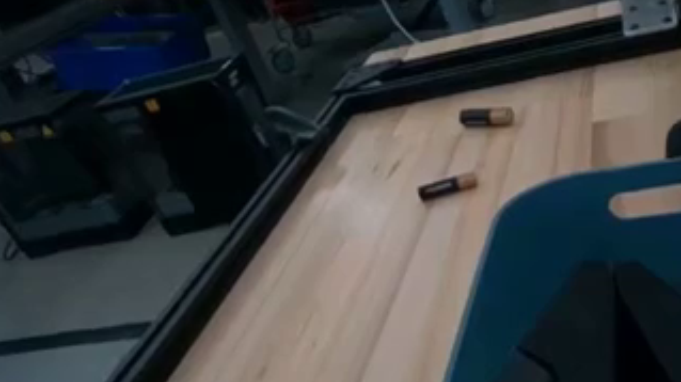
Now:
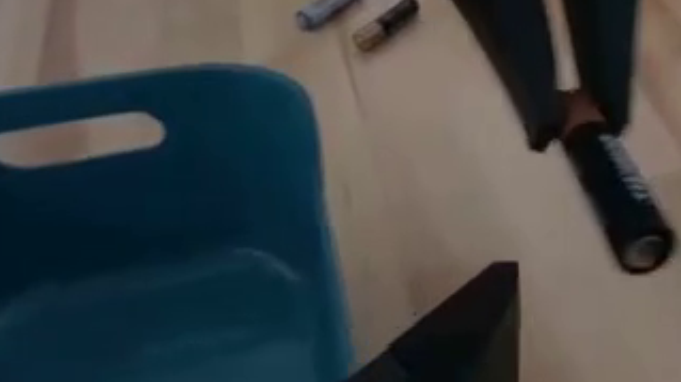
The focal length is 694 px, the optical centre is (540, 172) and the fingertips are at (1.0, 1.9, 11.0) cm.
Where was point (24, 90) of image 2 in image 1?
[635, 166]
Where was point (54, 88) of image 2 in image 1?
[651, 164]
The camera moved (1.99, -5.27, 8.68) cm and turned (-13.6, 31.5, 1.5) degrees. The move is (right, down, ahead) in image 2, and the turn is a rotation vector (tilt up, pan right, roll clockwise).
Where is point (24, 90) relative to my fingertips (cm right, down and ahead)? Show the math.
In image 1: (635, 166)
Lens distortion: small
Corrected for the turn = (635, 166) rotated by (13.6, -31.5, -1.5) degrees = (227, -12)
Disparity in x = 227 - 24 = 203 px
Pixels from centre = 227 - 540 = -313 px
Depth = (focal length * move right - pixels from centre * move ahead) / disparity = (694 * 1.99 - (-313) * 8.68) / 203 = (1381.06 - (-2716.84)) / 203 = 4097.9 / 203 = 20.2 cm
Right of the camera ≈ -15.2 cm
Down from the camera ≈ -2.4 cm
From the fingertips = (right, down, depth) - fingertips = (-15.2, -2.4, 20.2) - (1.0, 1.9, 11.0) = (-16.2, -4.3, 9.2) cm
Between the fingers? no
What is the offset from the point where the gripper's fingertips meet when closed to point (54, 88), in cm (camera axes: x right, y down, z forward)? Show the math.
In image 1: (651, 164)
Lens distortion: small
Corrected for the turn = (651, 164) rotated by (13.6, -31.5, -1.5) degrees = (246, -13)
Disparity in x = 246 - 54 = 192 px
Pixels from centre = 246 - 540 = -294 px
Depth = (focal length * move right - pixels from centre * move ahead) / disparity = (694 * 1.99 - (-294) * 8.68) / 192 = (1381.06 - (-2551.92)) / 192 = 3932.98 / 192 = 20.5 cm
Right of the camera ≈ -14.6 cm
Down from the camera ≈ -2.5 cm
From the fingertips = (right, down, depth) - fingertips = (-14.6, -2.5, 20.5) - (1.0, 1.9, 11.0) = (-15.6, -4.4, 9.5) cm
Between the fingers? no
